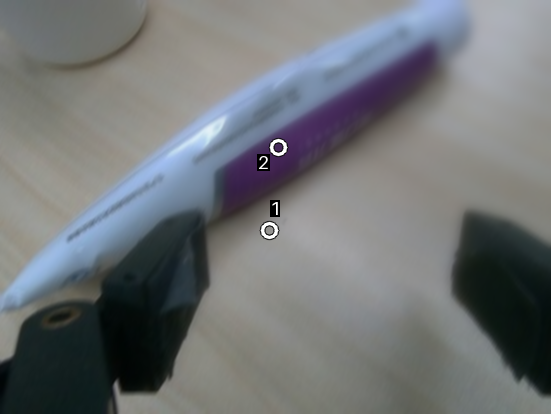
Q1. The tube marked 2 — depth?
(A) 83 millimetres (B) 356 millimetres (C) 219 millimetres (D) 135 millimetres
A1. (D)

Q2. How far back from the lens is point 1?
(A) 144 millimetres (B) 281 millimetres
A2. (A)

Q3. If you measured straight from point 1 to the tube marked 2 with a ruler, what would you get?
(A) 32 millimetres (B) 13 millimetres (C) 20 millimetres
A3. (A)

